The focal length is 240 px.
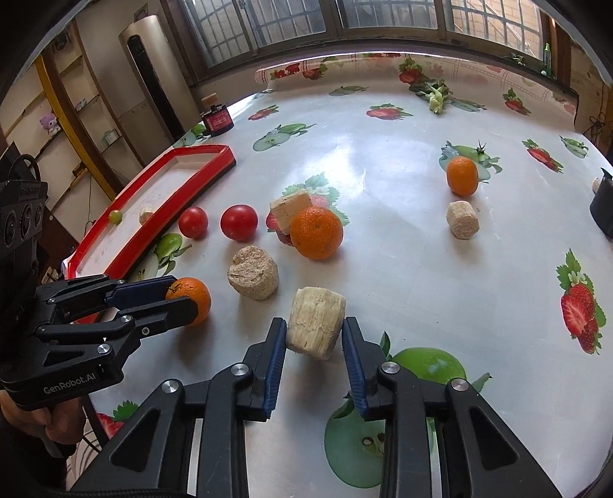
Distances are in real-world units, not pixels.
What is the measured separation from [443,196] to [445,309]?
109 millimetres

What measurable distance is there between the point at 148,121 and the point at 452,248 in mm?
2445

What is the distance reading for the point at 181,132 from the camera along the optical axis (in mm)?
1534

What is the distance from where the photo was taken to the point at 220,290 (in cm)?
17.6

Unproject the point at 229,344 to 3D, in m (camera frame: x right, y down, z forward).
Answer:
(-0.057, 0.055, 0.148)

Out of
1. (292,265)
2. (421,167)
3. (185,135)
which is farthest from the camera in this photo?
(185,135)

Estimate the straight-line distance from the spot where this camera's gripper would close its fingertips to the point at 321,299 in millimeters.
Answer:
21

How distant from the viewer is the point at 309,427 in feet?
0.355

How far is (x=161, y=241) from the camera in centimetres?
23.7

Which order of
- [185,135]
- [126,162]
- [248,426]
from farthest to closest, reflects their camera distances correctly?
[126,162]
[185,135]
[248,426]

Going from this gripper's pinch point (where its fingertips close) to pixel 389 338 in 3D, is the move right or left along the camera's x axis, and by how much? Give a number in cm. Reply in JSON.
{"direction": "right", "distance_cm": 4.4}

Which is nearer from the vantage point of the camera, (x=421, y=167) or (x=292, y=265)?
(x=292, y=265)

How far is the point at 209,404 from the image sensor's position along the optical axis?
5.8cm

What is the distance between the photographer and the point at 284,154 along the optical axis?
281 millimetres

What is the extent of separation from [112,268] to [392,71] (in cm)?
67.0

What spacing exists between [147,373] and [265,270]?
0.451ft

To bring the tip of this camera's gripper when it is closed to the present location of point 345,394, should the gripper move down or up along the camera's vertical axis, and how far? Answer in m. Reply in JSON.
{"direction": "down", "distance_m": 0.036}

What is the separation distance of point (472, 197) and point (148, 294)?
282 millimetres

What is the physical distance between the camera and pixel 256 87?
1353 millimetres

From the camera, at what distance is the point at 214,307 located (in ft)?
0.550

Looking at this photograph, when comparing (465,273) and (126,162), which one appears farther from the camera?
(126,162)

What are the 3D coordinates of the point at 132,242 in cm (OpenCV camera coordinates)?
(-19.7, -2.4, 20.3)

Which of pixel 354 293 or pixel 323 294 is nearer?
pixel 323 294

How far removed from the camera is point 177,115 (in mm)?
1405

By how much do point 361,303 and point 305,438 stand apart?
9.0 cm

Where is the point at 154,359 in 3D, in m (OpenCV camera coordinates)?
(-0.130, 0.079, 0.151)

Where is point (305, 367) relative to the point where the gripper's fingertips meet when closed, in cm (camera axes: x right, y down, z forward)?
(-0.5, 2.5, 0.1)
